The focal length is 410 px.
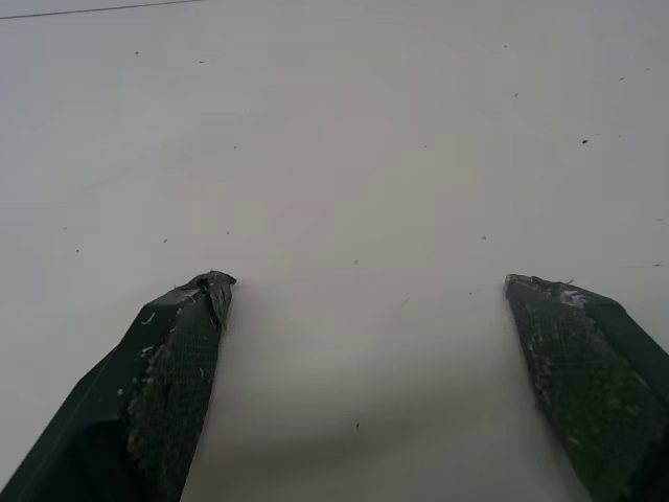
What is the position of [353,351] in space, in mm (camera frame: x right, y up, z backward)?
(5, -23, -96)

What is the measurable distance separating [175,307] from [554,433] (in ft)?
0.261

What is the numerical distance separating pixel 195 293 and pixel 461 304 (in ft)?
0.205

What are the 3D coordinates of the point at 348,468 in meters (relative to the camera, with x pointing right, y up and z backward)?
(0.003, -0.043, -0.082)

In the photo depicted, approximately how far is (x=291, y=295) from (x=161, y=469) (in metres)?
0.050

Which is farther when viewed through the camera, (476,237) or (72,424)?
(476,237)

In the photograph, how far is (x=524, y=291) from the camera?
3.56 inches

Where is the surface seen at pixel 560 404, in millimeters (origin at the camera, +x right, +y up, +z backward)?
(42, -28, -75)

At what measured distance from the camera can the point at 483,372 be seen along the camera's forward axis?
93 millimetres

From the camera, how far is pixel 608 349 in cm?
6.5

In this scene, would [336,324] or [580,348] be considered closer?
[580,348]

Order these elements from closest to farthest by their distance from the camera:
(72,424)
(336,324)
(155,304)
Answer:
1. (72,424)
2. (155,304)
3. (336,324)

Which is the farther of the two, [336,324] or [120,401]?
[336,324]

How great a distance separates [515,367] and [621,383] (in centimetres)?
3.2

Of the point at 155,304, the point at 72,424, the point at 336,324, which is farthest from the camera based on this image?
the point at 336,324

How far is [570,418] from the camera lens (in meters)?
0.073

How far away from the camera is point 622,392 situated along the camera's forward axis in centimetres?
6.2

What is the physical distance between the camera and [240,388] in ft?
0.304

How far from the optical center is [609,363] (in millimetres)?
65

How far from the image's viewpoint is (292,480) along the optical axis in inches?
3.18

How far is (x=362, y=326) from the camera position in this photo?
9.9 centimetres

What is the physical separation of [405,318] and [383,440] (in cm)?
2.9
